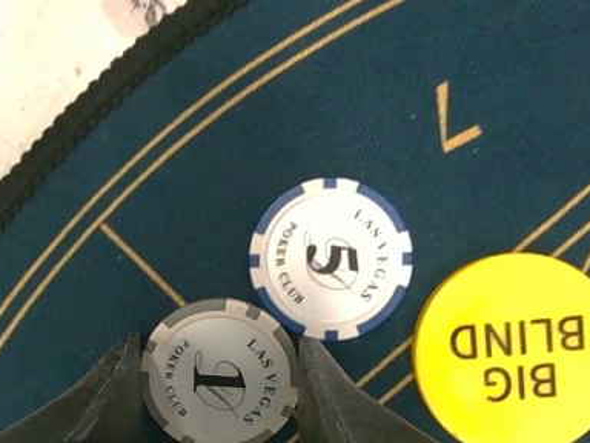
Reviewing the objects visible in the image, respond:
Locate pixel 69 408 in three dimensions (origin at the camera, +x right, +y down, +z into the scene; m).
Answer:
(-0.037, 0.031, 0.094)

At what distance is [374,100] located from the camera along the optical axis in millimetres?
156

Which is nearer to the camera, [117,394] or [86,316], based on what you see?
[117,394]

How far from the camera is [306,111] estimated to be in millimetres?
155

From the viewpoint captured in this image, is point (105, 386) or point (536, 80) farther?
point (536, 80)

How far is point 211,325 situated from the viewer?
0.15 meters

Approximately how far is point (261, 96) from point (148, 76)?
30 mm

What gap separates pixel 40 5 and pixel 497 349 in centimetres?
14.6

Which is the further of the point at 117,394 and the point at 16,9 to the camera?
the point at 16,9

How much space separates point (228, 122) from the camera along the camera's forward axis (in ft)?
0.51

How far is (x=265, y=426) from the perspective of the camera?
147mm

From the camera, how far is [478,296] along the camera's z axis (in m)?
0.15

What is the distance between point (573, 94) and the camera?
0.16 metres

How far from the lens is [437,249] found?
15.5cm

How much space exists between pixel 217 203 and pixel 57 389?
6.4 centimetres

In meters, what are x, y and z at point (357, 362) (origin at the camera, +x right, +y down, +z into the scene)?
(0.016, 0.036, 0.152)

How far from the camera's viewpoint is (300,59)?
0.509 ft

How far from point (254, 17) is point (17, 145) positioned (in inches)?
2.75

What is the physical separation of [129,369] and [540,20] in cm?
12.9

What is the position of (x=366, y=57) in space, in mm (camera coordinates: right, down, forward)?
(18, -41, 156)
